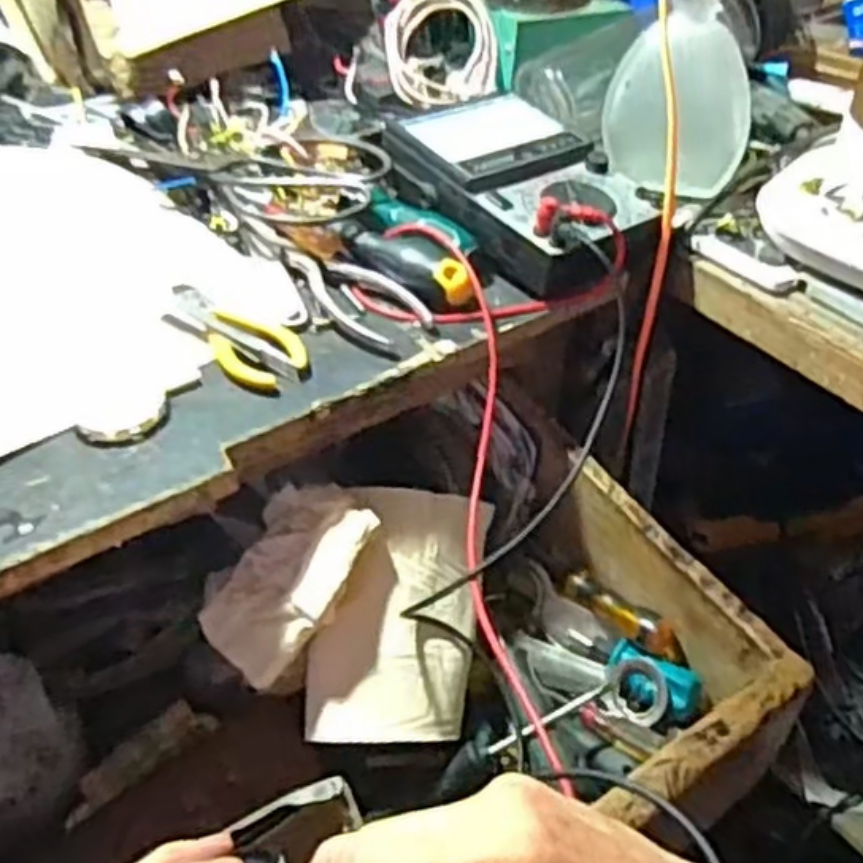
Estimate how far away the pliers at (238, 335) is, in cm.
51.7
